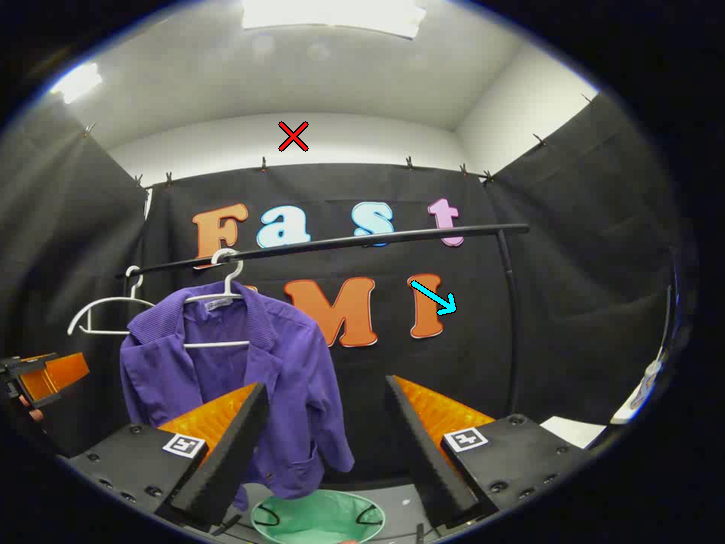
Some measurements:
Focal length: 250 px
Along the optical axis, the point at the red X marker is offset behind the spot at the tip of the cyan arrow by 80.7 centimeters.
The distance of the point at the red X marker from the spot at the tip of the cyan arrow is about 215.9 centimeters.
